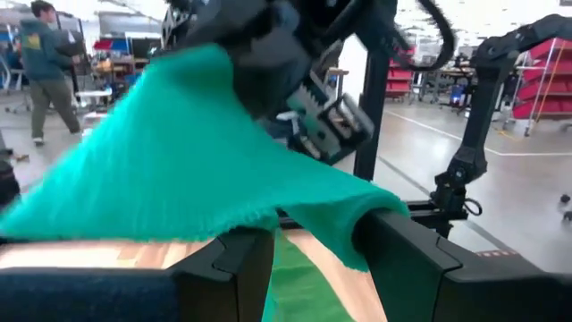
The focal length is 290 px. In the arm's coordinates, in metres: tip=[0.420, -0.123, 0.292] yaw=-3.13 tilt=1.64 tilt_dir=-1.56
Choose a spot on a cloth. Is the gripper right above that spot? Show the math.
Cloth: at (172, 139)
Spot straight below the gripper: below the image
Gap right in the image ≈ -0.051 m
Gap up in the image ≈ -0.002 m
Image right, in the arm's axes = (cos(yaw), sin(yaw)) = (cos(-3.13), sin(-3.13)) = (-1.000, -0.012)
Image up, in the arm's axes = (-sin(yaw), cos(yaw)) = (0.012, -1.000)
Move = gap right * image right + gap up * image up = -0.051 * (-1.000, -0.012) + (-0.002) * (0.012, -1.000) = (0.051, 0.003) m
Target = tip + move = (0.420, -0.123) + (0.051, 0.003) = (0.471, -0.120) m
Distance to move = sqrt(0.051^2 + 0.003^2) = 0.051 m
Lined up (within 0.02 m)? 0.051 >= 0.02, so no
